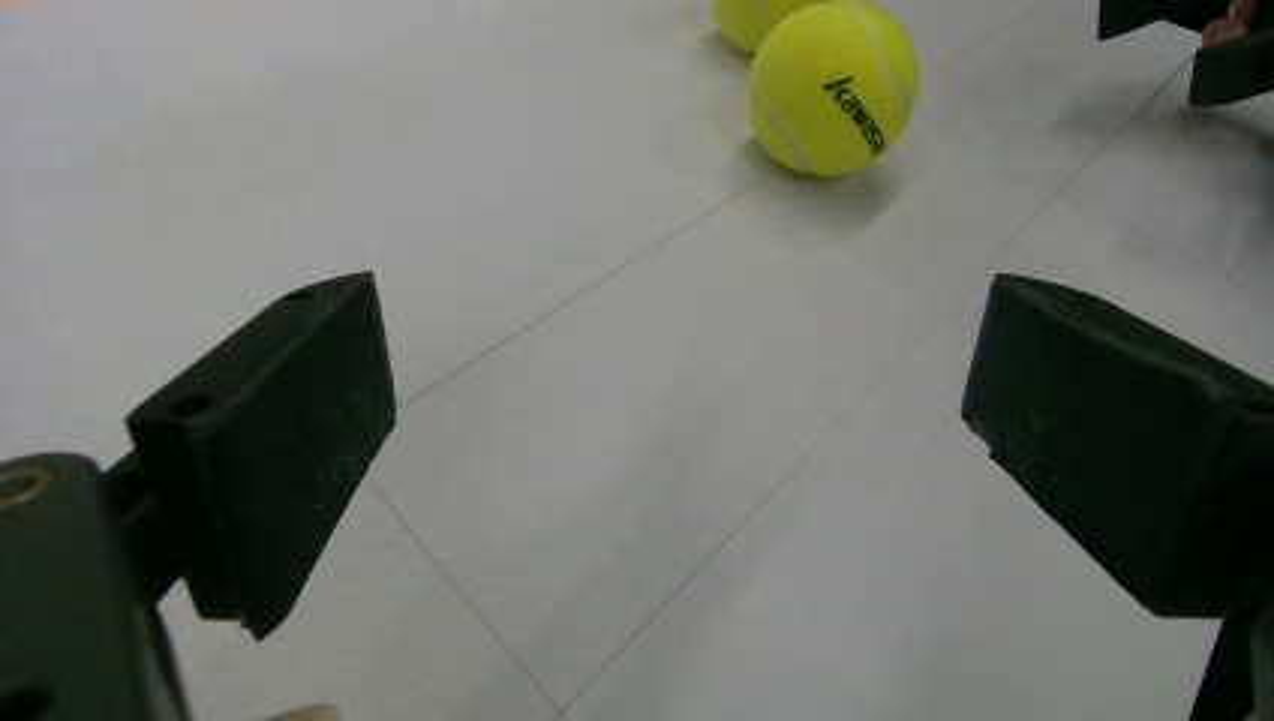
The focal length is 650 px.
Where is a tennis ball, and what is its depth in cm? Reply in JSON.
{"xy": [833, 82], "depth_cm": 23.5}
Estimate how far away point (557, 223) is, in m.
0.242
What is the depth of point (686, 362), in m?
0.207
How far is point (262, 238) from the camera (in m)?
0.220
